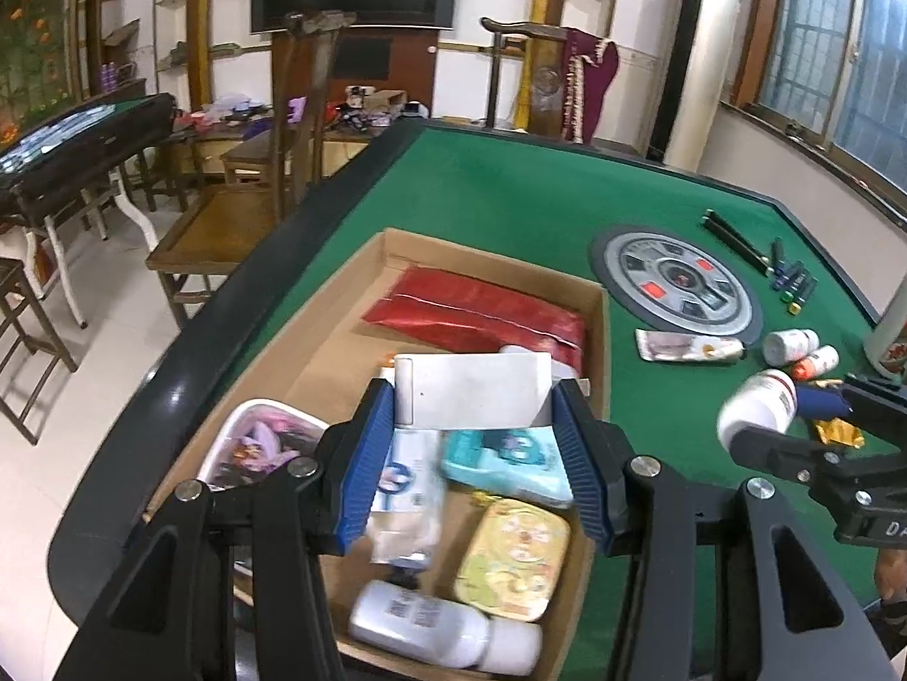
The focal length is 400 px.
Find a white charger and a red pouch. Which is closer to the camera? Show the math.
White charger: at (476, 383), depth ≈ 11.6 cm
Red pouch: at (476, 311), depth ≈ 29.9 cm
Comparison: 11.6 < 29.9
Closer to the camera: white charger
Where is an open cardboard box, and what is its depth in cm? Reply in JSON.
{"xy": [339, 366], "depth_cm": 27.3}
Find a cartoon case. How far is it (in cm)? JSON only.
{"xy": [514, 557], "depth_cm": 16.2}
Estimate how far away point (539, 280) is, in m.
0.339
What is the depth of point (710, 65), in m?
1.555
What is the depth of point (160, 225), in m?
1.727
